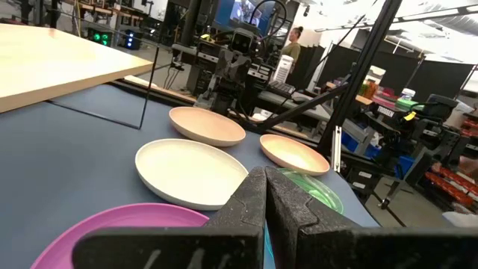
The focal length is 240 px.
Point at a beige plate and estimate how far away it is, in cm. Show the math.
Location: (199, 123)
Opposite edges: (170, 116), (243, 138)
Apparent size = √((243 - 170)² + (138 - 116)²) = 76 px
Real size ≈ 18.3 cm
Depth = focal length × real size / apparent size = 240 × 18.3 / 76 = 57.8 cm
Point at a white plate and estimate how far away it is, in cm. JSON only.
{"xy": [190, 172], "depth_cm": 40.5}
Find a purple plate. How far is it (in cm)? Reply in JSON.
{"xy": [138, 215], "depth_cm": 26.8}
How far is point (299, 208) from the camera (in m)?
0.067
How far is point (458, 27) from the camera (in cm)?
385.7
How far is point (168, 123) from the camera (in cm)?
58.3
